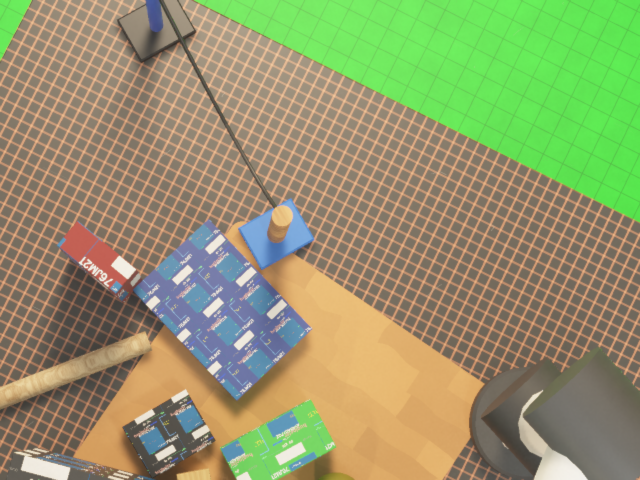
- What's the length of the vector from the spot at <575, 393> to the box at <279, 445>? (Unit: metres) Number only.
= 0.51
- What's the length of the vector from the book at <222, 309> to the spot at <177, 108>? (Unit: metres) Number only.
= 0.26
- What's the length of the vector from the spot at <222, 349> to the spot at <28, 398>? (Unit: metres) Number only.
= 0.24
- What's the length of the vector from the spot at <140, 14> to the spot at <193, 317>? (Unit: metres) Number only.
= 0.38
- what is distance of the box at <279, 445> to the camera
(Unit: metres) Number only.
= 2.27
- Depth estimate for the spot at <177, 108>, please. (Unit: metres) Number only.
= 2.39
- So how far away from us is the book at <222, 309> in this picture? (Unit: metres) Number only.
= 2.34
